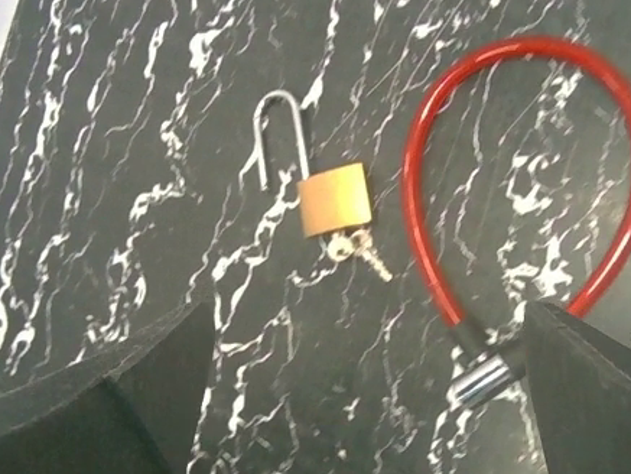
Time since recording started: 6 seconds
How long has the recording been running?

The recording has been running for 6 seconds.

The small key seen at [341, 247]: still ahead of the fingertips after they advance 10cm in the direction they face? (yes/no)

Yes

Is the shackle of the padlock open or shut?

Open

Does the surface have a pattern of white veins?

Yes, it does.

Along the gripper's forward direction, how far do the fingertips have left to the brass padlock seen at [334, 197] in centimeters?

24.0cm

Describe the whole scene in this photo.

A gold-coloured padlock with keys in it lies on a dark surface with white marble-like veins. To its right is a looped red cable with a silver metal lock. Dark gripper fingers show at the lower left and lower right.

